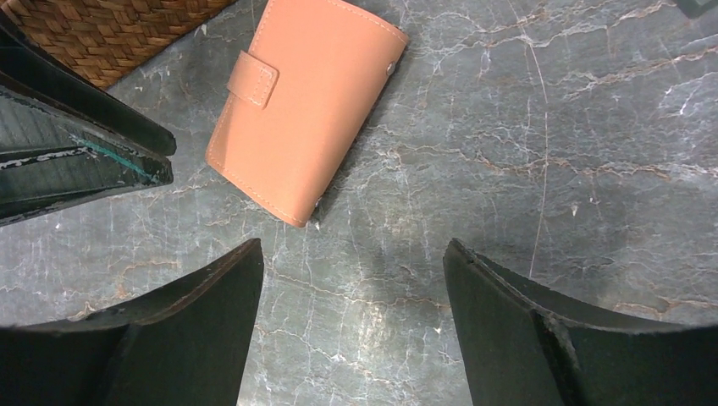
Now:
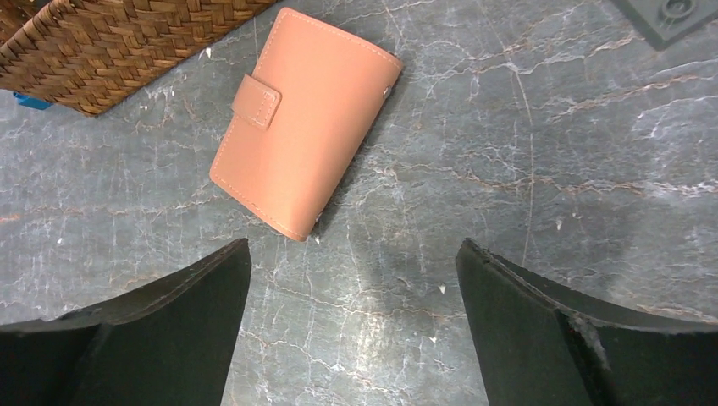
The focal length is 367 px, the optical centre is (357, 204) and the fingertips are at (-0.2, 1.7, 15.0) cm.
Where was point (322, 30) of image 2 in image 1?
[322, 2]
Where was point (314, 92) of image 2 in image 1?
[313, 69]
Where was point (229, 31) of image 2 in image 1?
[224, 6]
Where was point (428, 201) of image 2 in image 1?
[433, 185]
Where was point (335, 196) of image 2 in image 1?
[336, 180]
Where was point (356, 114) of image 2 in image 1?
[358, 92]
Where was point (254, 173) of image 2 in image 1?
[251, 157]
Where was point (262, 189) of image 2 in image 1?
[260, 174]
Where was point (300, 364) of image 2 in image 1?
[299, 354]
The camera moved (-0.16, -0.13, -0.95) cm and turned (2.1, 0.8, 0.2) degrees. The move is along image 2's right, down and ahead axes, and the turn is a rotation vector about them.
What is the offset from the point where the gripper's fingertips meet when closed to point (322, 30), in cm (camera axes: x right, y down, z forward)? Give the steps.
Match in image 1: (322, 2)
Lens distortion: small, but the parallax is too slight for a reliable depth
Estimated depth ≈ 18.4 cm
Right of the camera = (x - centre x) × depth / focal length = (322 - 357) × 18.4 / 367 = -1.8 cm
Down from the camera = (y - centre y) × depth / focal length = (30 - 204) × 18.4 / 367 = -8.7 cm
Offset = (right, down, depth) - fingertips = (-1.8, -8.7, 18.4) - (-0.2, 1.7, 15.0) = (-1.6, -10.4, 3.4) cm
Between the fingers? no
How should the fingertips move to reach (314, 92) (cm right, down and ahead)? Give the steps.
Match in image 1: (313, 69)
Lens distortion: small
Corrected for the turn = (313, 69) rotated by (-2.1, -0.8, -0.2) degrees = (308, 84)
Shift in y = 84 - 92 = -8 px, too small to triangulate
Estimated depth ≈ 18.5 cm
Right of the camera = (x - centre x) × depth / focal length = (314 - 357) × 18.5 / 367 = -2.2 cm
Down from the camera = (y - centre y) × depth / focal length = (92 - 204) × 18.5 / 367 = -5.6 cm
Offset = (right, down, depth) - fingertips = (-2.2, -5.6, 18.5) - (-0.2, 1.7, 15.0) = (-2.0, -7.3, 3.5) cm
Between the fingers? no
